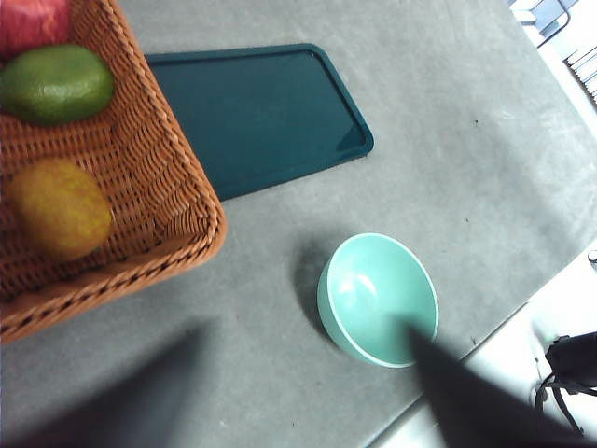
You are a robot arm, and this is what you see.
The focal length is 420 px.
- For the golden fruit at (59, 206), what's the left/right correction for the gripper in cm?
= 16 to the left
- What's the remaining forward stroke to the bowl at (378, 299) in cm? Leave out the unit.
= 27
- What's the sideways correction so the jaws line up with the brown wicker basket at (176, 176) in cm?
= 10 to the left
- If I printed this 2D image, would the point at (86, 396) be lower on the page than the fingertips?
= yes
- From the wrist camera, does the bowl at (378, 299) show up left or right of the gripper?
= right
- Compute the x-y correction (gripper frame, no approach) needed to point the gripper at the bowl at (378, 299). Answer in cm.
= 7 to the right; 15 down
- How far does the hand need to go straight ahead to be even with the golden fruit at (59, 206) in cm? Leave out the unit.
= 16
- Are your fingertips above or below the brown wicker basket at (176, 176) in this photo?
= below
